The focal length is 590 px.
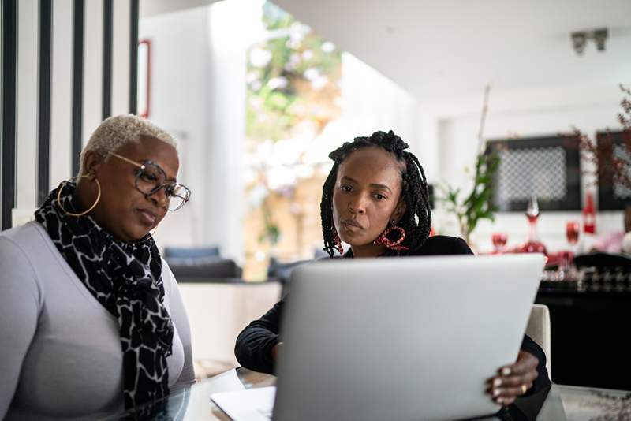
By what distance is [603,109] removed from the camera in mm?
6176

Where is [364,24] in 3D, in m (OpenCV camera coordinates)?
(0.34, -1.30, 4.09)

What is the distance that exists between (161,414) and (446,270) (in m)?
0.68

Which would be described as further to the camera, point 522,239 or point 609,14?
point 522,239

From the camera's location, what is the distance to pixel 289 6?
3701mm

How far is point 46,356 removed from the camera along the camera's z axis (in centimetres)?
124

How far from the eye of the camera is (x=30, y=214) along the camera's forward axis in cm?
208

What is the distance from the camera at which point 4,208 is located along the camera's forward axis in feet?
6.59

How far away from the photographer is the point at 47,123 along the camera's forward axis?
220cm

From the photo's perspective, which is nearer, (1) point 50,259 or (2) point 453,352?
(2) point 453,352

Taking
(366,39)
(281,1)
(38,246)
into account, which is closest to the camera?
(38,246)

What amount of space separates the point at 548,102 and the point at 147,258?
572 cm

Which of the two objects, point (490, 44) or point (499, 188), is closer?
point (490, 44)

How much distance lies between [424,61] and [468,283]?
4535 millimetres

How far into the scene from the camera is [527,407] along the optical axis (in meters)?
1.20

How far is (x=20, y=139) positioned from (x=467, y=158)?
5631 millimetres

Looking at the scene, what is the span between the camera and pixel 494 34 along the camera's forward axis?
4.30 metres

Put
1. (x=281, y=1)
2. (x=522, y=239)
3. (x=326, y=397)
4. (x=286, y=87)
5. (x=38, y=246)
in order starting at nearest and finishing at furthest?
(x=326, y=397)
(x=38, y=246)
(x=281, y=1)
(x=522, y=239)
(x=286, y=87)

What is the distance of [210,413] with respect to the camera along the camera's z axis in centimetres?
115

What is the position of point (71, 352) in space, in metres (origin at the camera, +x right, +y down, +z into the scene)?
(-0.52, 0.30, 1.25)

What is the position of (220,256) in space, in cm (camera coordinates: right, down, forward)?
(-118, 57, 732)

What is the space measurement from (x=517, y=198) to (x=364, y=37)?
3001 mm

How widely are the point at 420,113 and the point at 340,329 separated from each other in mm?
6516
